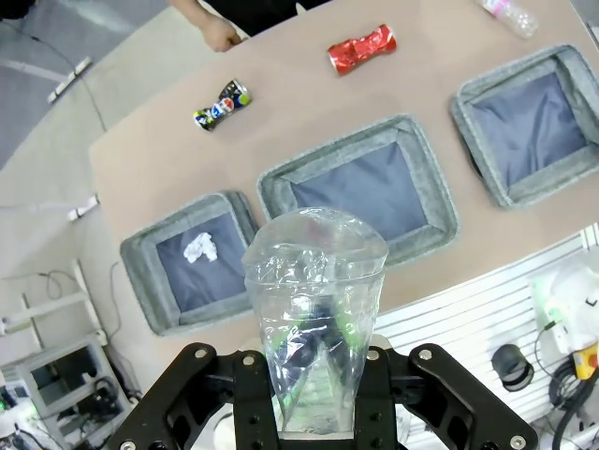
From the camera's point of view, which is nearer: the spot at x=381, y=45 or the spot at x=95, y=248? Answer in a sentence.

Comparing the spot at x=381, y=45 and the spot at x=95, y=248, the smaller distance from the camera belongs to the spot at x=381, y=45.

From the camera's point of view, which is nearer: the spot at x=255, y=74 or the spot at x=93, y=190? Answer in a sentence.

Comparing the spot at x=255, y=74 and the spot at x=93, y=190, the smaller distance from the camera belongs to the spot at x=255, y=74.

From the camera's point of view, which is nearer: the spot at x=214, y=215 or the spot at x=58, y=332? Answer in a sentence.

Comparing the spot at x=214, y=215 and the spot at x=58, y=332, the smaller distance from the camera belongs to the spot at x=214, y=215.

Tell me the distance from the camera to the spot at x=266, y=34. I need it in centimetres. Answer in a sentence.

The depth of the spot at x=266, y=34 is 60.5cm.

